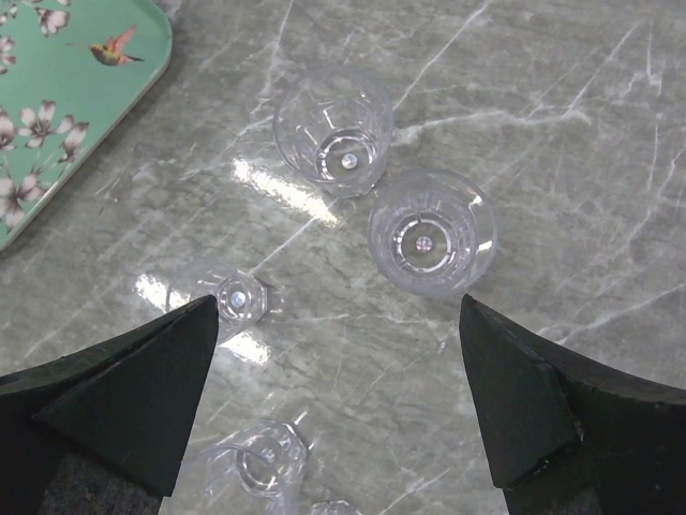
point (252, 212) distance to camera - 15.0 inches.
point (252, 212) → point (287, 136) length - 3.0 inches.
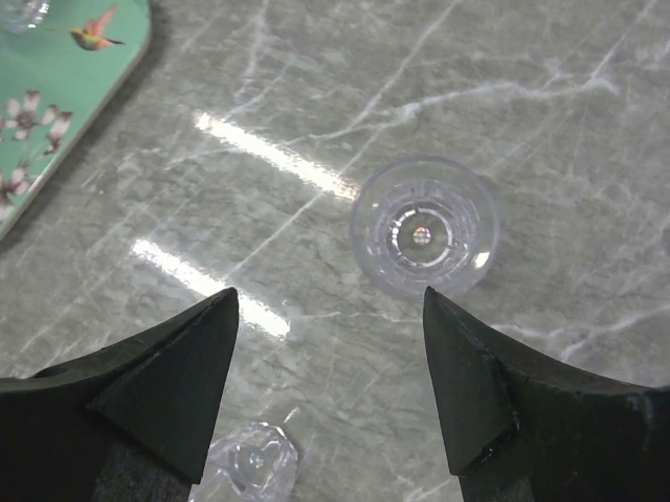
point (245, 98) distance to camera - 13.8 inches.
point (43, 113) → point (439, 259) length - 15.3 inches.
